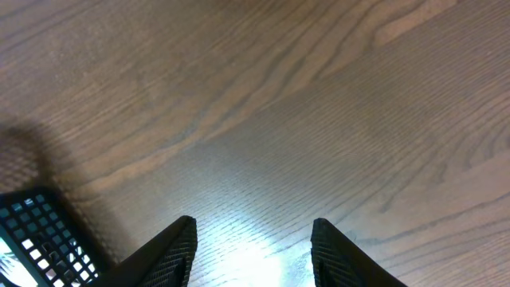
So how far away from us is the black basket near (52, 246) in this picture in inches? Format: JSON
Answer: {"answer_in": 10}
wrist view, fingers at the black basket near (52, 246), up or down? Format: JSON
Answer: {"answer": "down"}
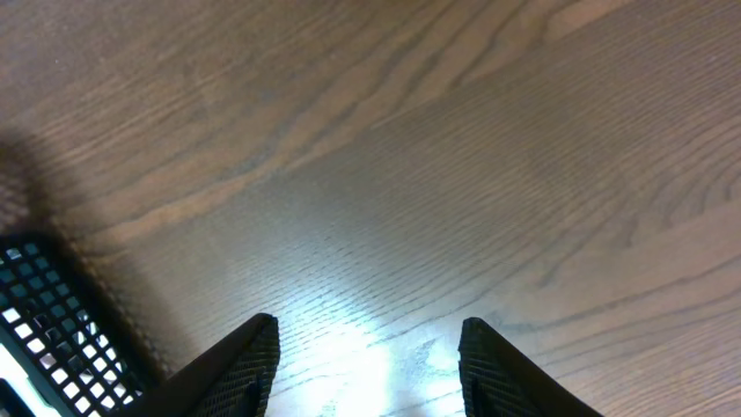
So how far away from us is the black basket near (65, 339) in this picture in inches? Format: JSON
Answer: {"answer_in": 10}
